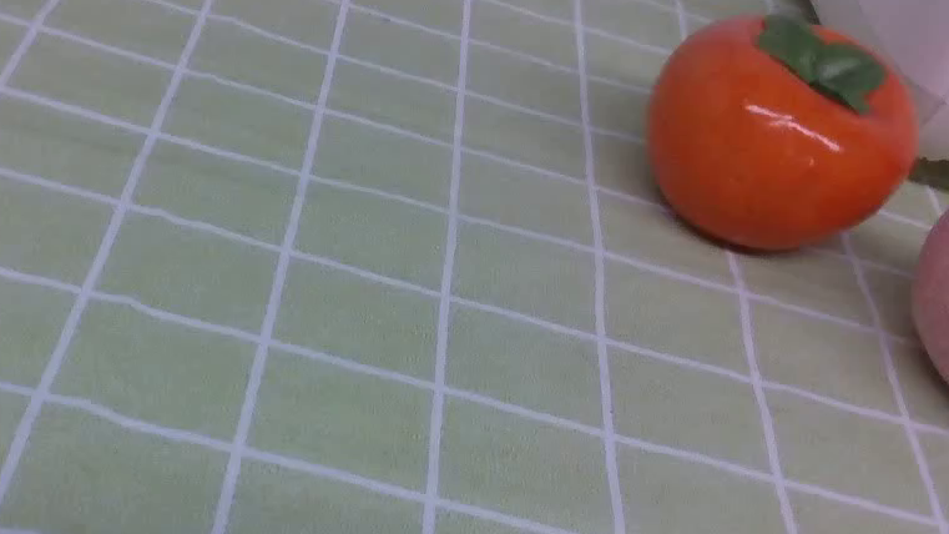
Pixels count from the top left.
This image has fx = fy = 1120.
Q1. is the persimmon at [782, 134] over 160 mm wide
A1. No.

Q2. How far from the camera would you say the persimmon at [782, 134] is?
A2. About 336 mm.

